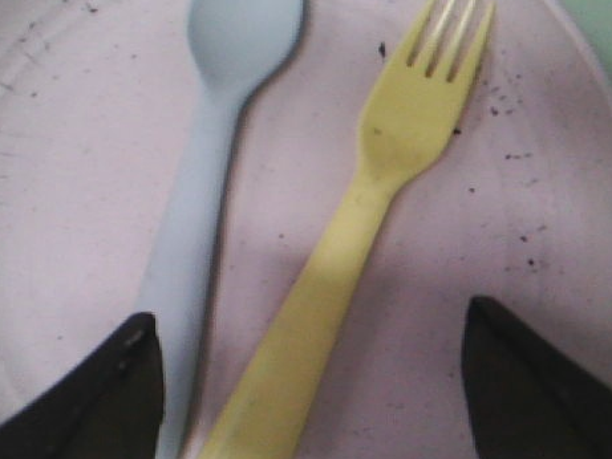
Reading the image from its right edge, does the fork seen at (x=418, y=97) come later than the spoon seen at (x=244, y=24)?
No.

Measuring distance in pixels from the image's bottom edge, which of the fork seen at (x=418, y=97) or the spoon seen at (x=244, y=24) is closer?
The fork.

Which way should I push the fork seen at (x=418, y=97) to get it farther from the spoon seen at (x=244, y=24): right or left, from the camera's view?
Right.

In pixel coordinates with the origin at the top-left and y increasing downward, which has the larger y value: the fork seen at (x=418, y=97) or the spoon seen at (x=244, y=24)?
The fork.

